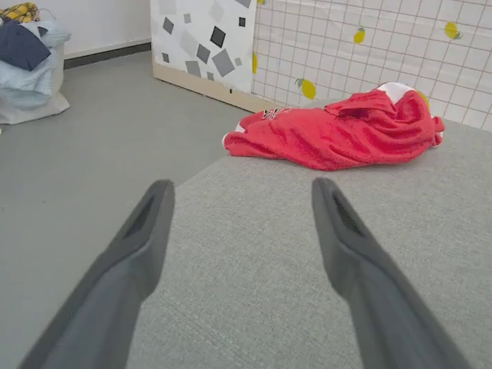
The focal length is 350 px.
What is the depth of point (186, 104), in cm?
146.9
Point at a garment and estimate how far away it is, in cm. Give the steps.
Position in the image: (375, 129)
Edge pixels: (247, 156), (430, 115)
Apparent size = √((430 - 247)² + (156 - 115)²) = 188 px
Real size ≈ 21.4 cm
Depth = focal length · real size / apparent size = 350 · 21.4 / 188 = 39.8 cm
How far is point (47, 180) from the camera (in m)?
1.016
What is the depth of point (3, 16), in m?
1.254
